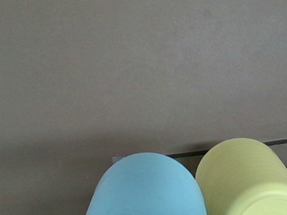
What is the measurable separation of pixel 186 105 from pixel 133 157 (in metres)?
0.171

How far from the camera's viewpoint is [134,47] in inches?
13.60

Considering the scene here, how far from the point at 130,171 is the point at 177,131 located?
0.609ft

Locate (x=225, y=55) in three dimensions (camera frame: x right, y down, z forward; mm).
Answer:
(87, -55, 345)

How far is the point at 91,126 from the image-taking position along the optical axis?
35.1 cm

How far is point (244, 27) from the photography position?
1.127ft

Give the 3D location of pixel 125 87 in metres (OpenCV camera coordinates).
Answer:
(-0.018, -0.021, 0.348)

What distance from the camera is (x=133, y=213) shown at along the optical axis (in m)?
0.126

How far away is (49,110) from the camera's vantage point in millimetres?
350

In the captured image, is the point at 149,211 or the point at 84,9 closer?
the point at 149,211

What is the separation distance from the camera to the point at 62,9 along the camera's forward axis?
0.344 metres

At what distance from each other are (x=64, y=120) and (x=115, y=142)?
0.190 feet

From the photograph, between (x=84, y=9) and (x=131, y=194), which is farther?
(x=84, y=9)

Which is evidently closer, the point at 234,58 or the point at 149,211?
the point at 149,211

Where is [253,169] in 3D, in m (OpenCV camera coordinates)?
(0.070, 0.040, 0.204)

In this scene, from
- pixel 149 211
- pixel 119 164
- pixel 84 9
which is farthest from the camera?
pixel 84 9

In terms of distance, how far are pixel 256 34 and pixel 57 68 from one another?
21.3 centimetres

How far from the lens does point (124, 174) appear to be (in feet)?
0.547

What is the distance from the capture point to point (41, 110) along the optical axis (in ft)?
1.149

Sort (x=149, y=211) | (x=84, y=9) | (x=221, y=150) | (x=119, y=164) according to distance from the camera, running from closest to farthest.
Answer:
(x=149, y=211) < (x=119, y=164) < (x=221, y=150) < (x=84, y=9)

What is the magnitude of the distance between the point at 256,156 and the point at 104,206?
12.6 centimetres

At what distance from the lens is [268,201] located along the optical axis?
0.180m

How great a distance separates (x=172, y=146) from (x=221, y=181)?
14.2 cm
